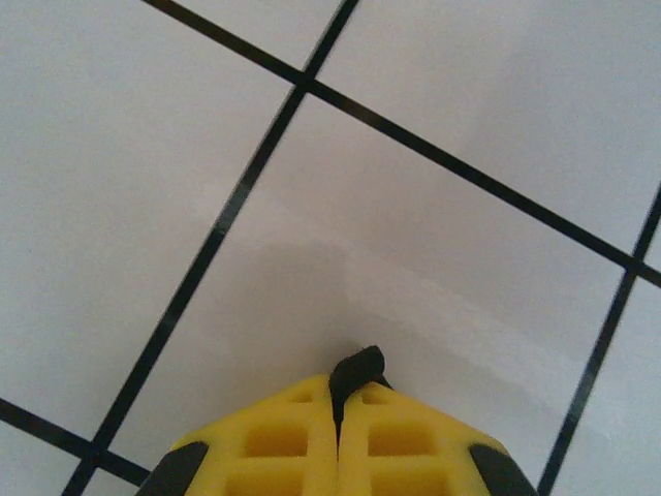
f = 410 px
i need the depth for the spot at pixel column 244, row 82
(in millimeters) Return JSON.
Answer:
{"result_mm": 101}
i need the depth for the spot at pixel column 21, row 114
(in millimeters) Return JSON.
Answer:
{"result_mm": 95}
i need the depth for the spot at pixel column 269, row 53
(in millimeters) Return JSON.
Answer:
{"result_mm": 103}
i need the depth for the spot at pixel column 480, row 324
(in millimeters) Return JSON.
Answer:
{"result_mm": 102}
